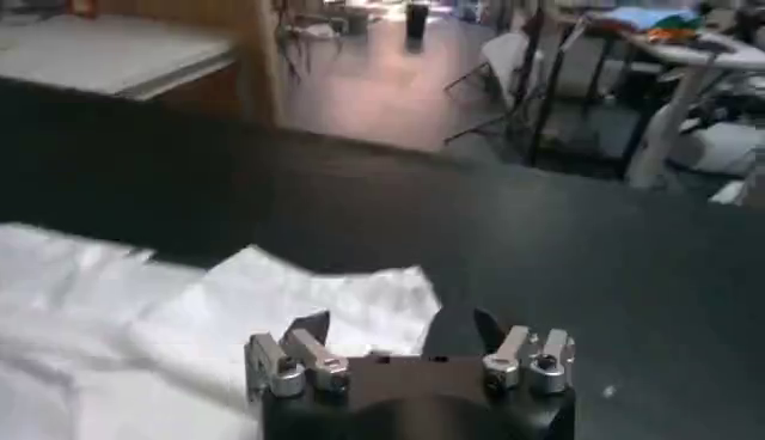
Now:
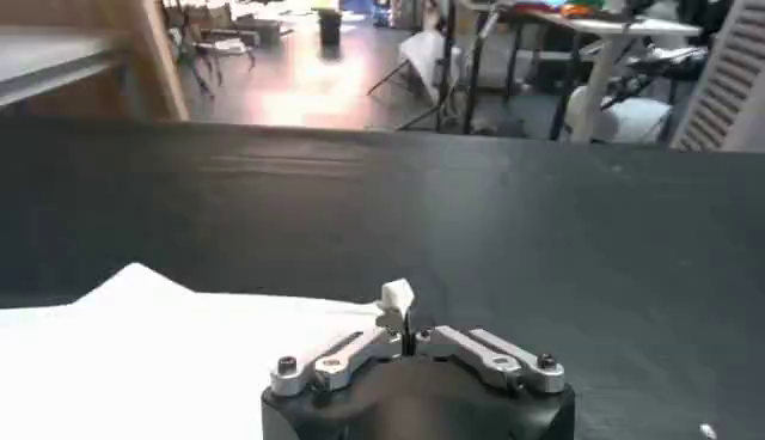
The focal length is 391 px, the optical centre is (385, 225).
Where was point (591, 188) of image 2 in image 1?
[597, 225]
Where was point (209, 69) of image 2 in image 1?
[299, 54]
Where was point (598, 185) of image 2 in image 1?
[604, 224]
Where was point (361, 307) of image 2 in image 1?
[404, 285]
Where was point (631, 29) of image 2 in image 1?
[718, 61]
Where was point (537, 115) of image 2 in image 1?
[615, 128]
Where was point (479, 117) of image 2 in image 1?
[552, 128]
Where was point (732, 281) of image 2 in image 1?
[677, 312]
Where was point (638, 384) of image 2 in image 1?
[573, 362]
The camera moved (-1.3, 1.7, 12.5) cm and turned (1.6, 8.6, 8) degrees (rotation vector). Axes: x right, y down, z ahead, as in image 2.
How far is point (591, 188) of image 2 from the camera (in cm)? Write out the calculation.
In image 1: (597, 225)
Lens distortion: small
With the camera's turn undone = (597, 225) rotated by (-1.6, -8.6, -8) degrees = (525, 212)
Parallax in x = 525 − 591 = -66 px
Pixels from centre = 525 − 385 = 140 px
Depth = (focal length × move right − pixels from centre × move ahead) ÷ parallax = (391 × (-1.3) − 140 × 12.5) ÷ (-66) = (-508.3 − 1750) ÷ (-66) = -2258.3 ÷ (-66) = 34.2 cm
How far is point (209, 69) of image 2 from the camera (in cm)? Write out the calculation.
In image 1: (299, 54)
Lens distortion: small
With the camera's turn undone = (299, 54) rotated by (-1.6, -8.6, -8) degrees = (213, 77)
Parallax in y = 77 − 69 = 8 px, too small to triangulate
Estimated depth ≈ 370.4 cm
